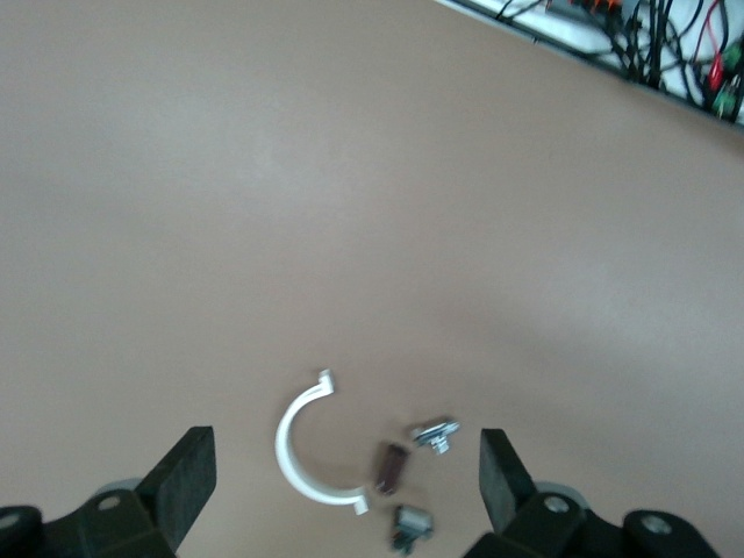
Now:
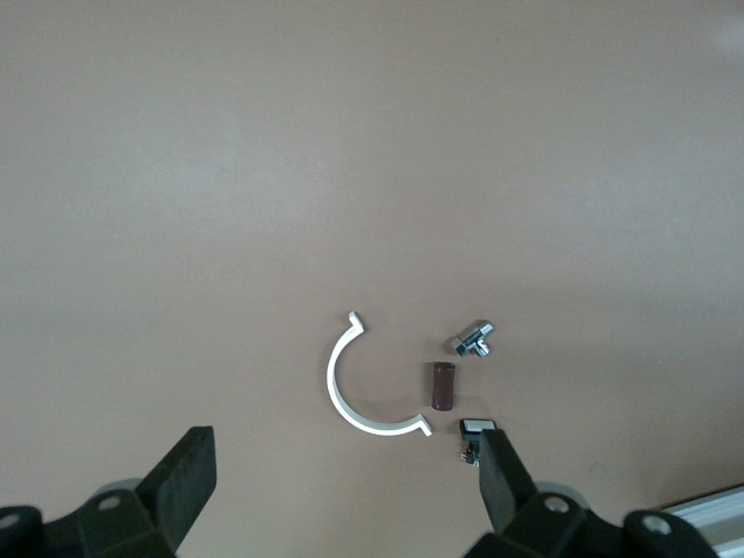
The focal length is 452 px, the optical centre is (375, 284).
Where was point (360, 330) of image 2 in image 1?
[330, 391]
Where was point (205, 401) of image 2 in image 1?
[152, 410]
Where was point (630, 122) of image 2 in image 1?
[651, 274]
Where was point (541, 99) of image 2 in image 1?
[574, 224]
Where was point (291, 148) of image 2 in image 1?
[317, 192]
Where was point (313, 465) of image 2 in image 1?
[240, 505]
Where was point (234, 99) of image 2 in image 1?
[276, 127]
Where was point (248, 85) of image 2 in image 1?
[294, 118]
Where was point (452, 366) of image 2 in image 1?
[407, 452]
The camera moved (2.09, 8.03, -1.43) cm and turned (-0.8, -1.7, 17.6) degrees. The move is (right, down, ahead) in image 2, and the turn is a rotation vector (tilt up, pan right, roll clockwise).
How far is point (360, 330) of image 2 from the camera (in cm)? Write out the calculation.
In image 1: (330, 391)
Lens distortion: small
Without the rotation = (330, 391) rotated by (0.8, 1.7, -17.6) degrees = (377, 391)
Shift in y = 391 - 330 = 61 px
Pixels from centre = 391 - 284 = 107 px
Depth = (focal length * move down - pixels from centre * move ahead) / shift = (452 * 8.03 - 107 * (-1.43)) / 61 = (3629.56 - (-153.01)) / 61 = 3782.57 / 61 = 62.0 cm
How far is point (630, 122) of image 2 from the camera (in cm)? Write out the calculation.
In image 1: (651, 274)
Lens distortion: small
Without the rotation = (651, 274) rotated by (0.8, 1.7, -17.6) degrees = (653, 181)
Shift in y = 181 - 122 = 59 px
Pixels from centre = 181 - 284 = -103 px
Depth = (focal length * move down - pixels from centre * move ahead) / shift = (452 * 8.03 - (-103) * (-1.43)) / 59 = (3629.56 - 147.29) / 59 = 3482.27 / 59 = 59.0 cm
